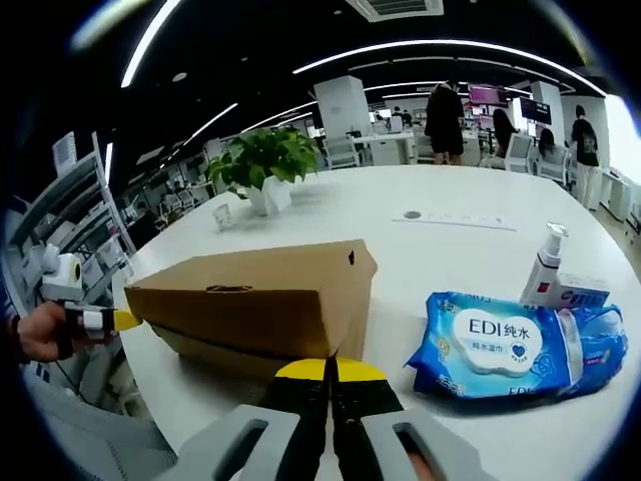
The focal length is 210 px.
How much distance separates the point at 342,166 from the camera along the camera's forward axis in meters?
3.143

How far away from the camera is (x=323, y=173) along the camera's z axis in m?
1.095

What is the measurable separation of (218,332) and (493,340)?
233 mm

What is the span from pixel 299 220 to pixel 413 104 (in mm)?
6470

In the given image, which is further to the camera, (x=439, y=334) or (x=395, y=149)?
(x=395, y=149)

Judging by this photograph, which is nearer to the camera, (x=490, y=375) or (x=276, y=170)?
(x=490, y=375)

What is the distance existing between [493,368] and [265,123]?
254.17 inches

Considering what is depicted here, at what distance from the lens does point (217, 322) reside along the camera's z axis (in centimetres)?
12.2

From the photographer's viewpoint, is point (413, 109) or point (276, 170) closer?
point (276, 170)

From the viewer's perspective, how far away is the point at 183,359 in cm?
24.5

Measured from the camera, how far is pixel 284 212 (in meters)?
0.670

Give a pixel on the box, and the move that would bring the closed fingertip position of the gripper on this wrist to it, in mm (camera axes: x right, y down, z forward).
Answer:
[261,296], offset (-45, -36, -28)

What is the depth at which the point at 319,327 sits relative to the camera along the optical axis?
0.097 m

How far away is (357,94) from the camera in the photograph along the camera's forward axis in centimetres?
403.7

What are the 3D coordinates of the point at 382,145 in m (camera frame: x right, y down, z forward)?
(0.756, -1.614, 2.703)

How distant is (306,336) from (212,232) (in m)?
0.766

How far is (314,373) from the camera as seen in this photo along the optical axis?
0.085 meters

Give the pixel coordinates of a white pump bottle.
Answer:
[546,276]

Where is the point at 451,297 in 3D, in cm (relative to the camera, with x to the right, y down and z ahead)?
(13.1, 4.3, 19.9)
